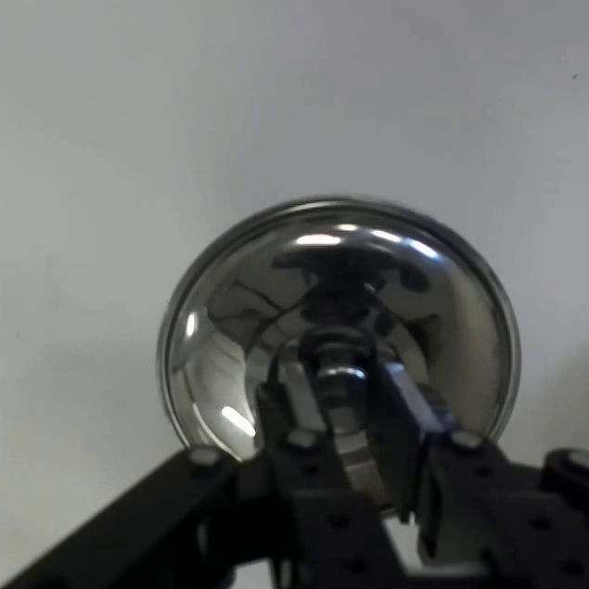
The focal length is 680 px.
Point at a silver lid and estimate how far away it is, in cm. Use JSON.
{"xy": [320, 247], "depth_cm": 18.4}
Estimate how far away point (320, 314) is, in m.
0.186
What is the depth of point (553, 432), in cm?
24.5
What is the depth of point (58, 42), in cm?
22.1
